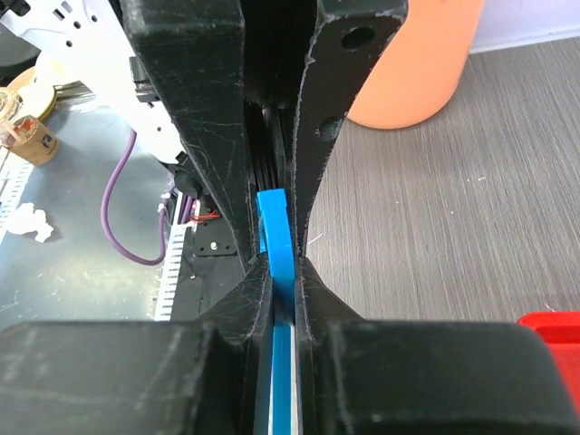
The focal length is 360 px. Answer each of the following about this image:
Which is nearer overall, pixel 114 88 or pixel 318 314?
pixel 318 314

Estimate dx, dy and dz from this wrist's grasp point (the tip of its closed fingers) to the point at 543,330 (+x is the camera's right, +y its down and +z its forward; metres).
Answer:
(0.243, 0.090, 0.185)

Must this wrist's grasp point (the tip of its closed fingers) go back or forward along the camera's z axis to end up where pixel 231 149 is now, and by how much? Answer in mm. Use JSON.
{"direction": "back", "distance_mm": 44}

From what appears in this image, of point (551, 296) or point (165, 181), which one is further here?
point (165, 181)

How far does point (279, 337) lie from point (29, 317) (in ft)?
1.945

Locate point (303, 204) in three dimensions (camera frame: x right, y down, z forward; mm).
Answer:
(4, -5, 130)

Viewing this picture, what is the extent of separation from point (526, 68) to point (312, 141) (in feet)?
1.988

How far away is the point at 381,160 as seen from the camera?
53.1cm

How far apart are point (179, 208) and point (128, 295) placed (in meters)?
0.153

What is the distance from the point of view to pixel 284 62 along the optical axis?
0.104m

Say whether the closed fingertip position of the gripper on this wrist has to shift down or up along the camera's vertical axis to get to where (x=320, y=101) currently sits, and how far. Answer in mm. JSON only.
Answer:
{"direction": "up", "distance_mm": 50}

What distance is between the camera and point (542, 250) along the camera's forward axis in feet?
1.397

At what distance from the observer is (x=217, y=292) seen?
0.494 metres

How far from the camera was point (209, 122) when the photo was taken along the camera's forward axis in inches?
3.77

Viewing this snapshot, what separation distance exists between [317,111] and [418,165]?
452 millimetres

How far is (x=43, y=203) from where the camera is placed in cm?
65.4

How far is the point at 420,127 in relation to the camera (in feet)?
1.780

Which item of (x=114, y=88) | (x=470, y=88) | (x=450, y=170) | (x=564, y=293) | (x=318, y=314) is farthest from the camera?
(x=470, y=88)

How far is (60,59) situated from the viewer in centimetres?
32.5

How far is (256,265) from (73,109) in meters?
0.827

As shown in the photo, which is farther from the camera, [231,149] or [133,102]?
[133,102]

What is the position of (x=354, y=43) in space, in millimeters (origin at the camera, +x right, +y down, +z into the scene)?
(15, -40, 82)

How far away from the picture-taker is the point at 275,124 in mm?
120

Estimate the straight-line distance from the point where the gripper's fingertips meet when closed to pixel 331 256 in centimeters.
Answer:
34.0

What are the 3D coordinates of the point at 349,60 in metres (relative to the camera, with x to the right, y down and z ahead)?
(0.014, -0.038, 0.086)

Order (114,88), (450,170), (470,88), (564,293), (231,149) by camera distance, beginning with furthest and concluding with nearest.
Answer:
(470,88) > (450,170) > (564,293) > (114,88) > (231,149)

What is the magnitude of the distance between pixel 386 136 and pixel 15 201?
693 millimetres
